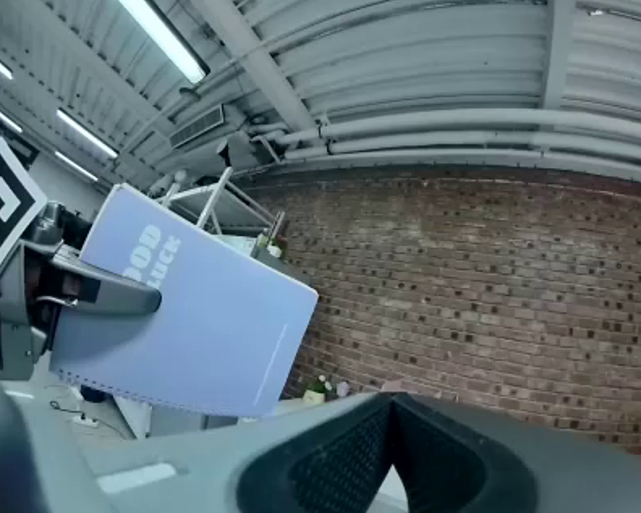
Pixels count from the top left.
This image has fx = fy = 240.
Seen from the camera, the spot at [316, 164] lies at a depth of 2.32 meters.
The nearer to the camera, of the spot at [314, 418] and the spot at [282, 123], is the spot at [314, 418].
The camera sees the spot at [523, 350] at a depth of 0.89 meters.
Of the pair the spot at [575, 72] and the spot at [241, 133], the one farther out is the spot at [241, 133].
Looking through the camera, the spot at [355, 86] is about 1.72 meters away.
